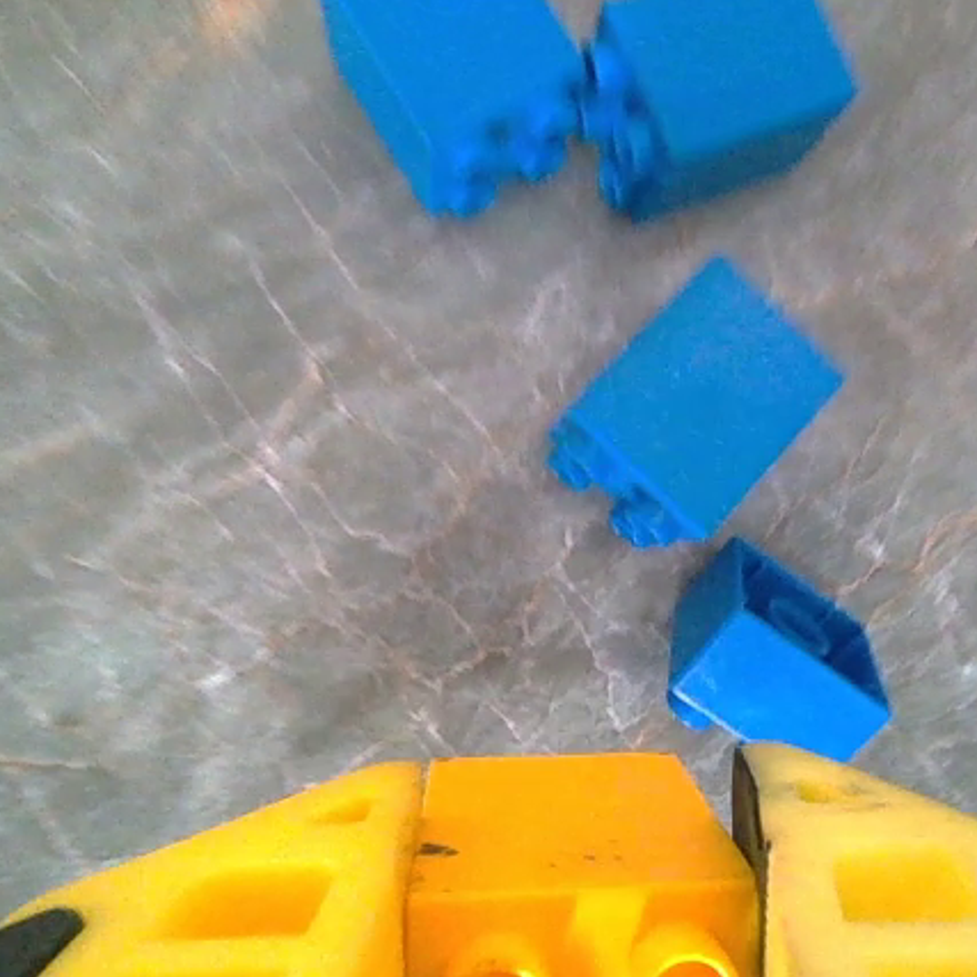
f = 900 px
### Does the small blue brick at pixel (710, 394) fall inside the right half of the frame?
[A] yes
[B] no
[A] yes

### To tow the small blue brick at pixel (710, 394) toward the nearer side edge of the picture, do you pull it left?
[A] yes
[B] no
[B] no

